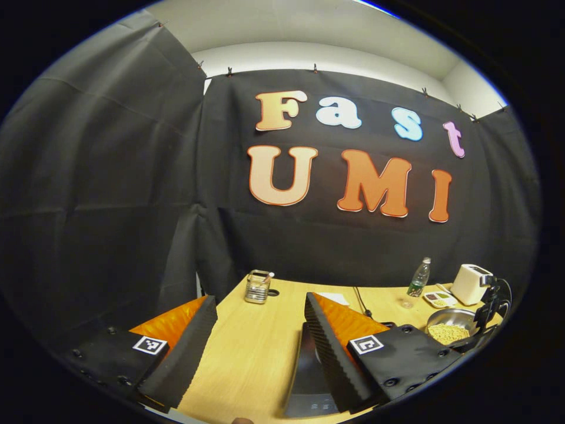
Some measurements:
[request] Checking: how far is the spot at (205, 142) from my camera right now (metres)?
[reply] 0.813 m
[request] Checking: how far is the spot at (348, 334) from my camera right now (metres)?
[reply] 0.079 m
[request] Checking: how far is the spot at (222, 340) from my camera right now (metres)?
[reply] 0.331 m
